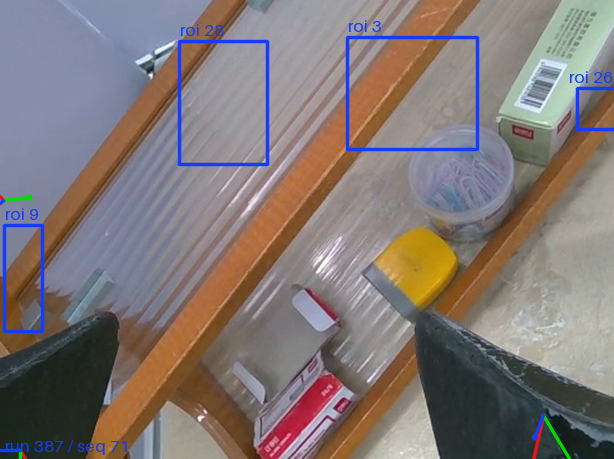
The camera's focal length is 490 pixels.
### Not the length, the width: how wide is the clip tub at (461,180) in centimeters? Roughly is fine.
approximately 6 cm

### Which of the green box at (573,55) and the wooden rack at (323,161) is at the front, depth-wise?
the wooden rack

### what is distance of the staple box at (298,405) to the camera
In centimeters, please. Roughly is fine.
approximately 30 cm

